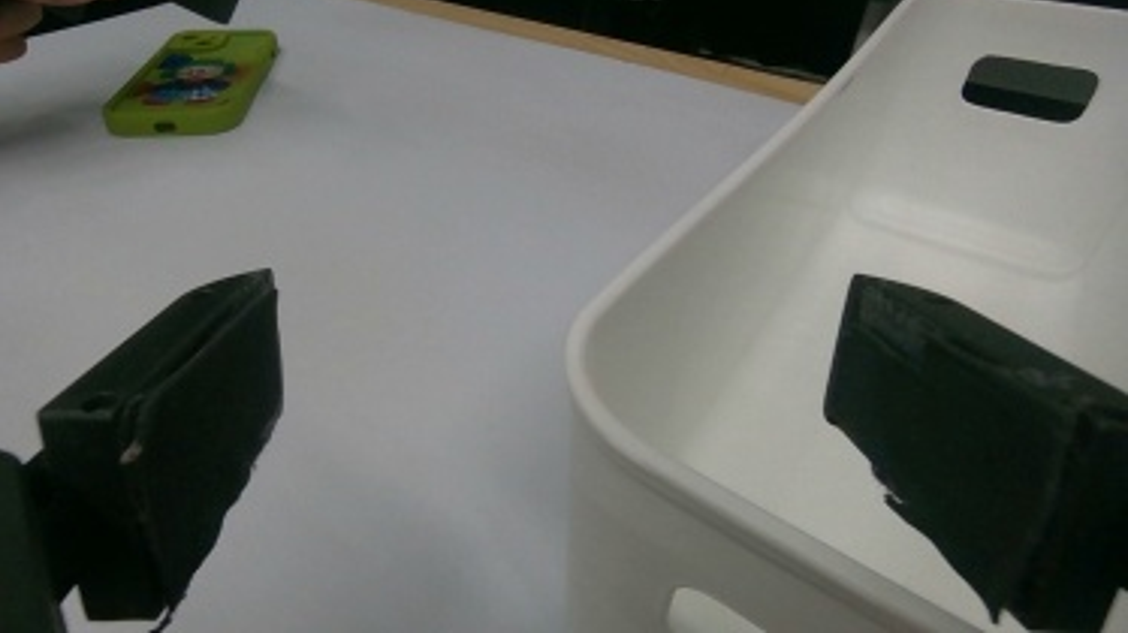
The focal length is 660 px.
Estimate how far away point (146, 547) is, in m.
0.06
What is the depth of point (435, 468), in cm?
19.3
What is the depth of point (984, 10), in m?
0.25
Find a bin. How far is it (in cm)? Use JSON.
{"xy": [933, 212], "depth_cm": 28.6}
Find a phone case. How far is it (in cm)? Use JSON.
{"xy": [194, 79], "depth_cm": 40.9}
